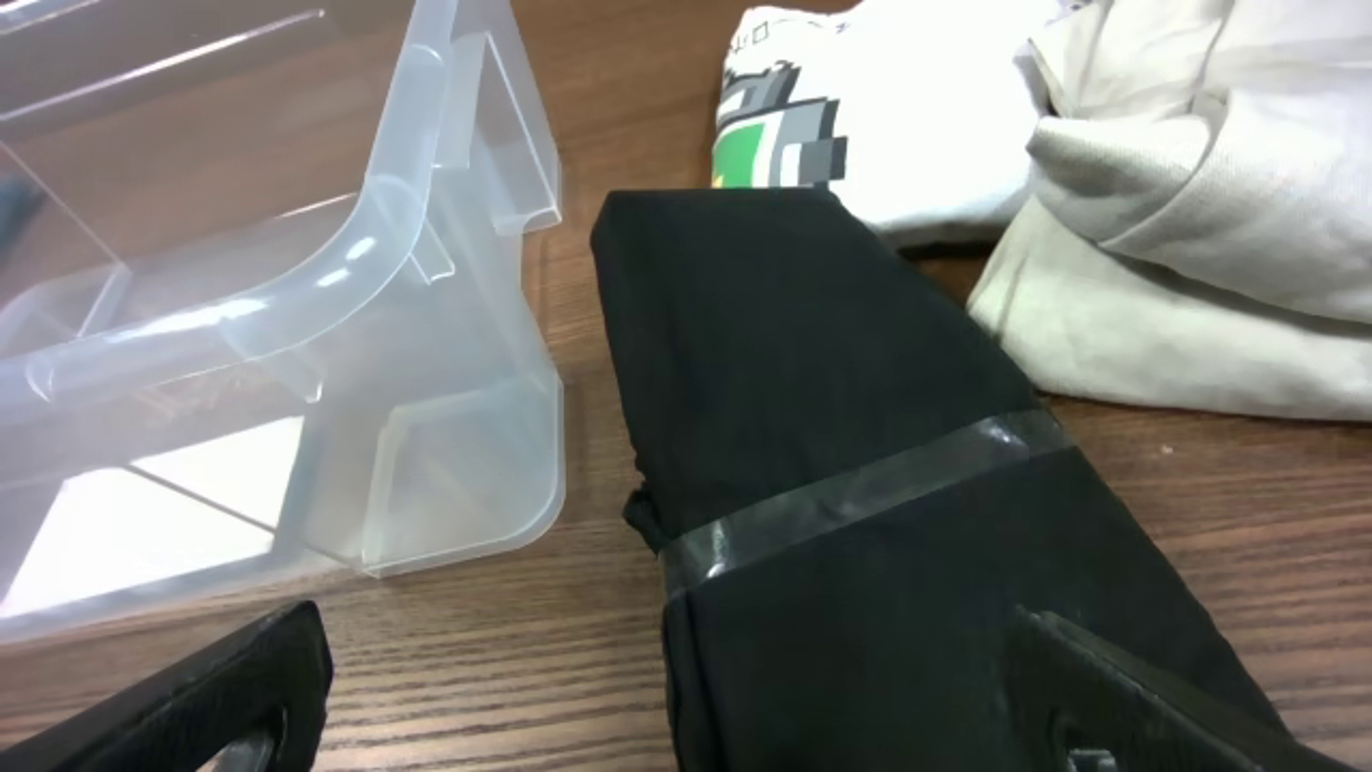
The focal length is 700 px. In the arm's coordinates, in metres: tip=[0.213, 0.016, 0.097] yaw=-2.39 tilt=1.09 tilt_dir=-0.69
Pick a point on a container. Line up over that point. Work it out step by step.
Container: at (303, 297)
Spot straight below the gripper: (750, 732)
Gap right in the image ≈ -0.077 m
Gap up in the image ≈ 0.070 m
Image right, in the arm's axes = (cos(yaw), sin(yaw)) = (cos(-2.39), sin(-2.39)) = (-0.731, -0.683)
Image up, in the arm's axes = (-sin(yaw), cos(yaw)) = (0.683, -0.731)
Move = gap right × image right + gap up × image up = -0.077 × (-0.731, -0.683) + 0.070 × (0.683, -0.731) = (0.104, 0.001) m
Target = tip + move = (0.213, 0.016) + (0.104, 0.001) = (0.317, 0.017) m
Length of the move = √(0.104² + 0.001²) = 0.104 m
Already lined up (within 0.02 m)? 0.104 ≥ 0.02, so no
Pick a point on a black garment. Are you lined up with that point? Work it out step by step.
Black garment: at (802, 363)
Spot straight below the gripper: (750, 732)
Gap right in the image ≈ 0.020 m
Gap up in the image ≈ 0.085 m
Image right, in the arm's axes = (cos(yaw), sin(yaw)) = (cos(-2.39), sin(-2.39)) = (-0.731, -0.683)
Image up, in the arm's axes = (-sin(yaw), cos(yaw)) = (0.683, -0.731)
Move = gap right × image right + gap up × image up = 0.020 × (-0.731, -0.683) + 0.085 × (0.683, -0.731) = (0.043, -0.076) m
Target = tip + move = (0.213, 0.016) + (0.043, -0.076) = (0.256, -0.060) m
Length of the move = √(0.043² + (-0.076)²) = 0.087 m
Lined up (within 0.02 m)? 0.087 ≥ 0.02, so no
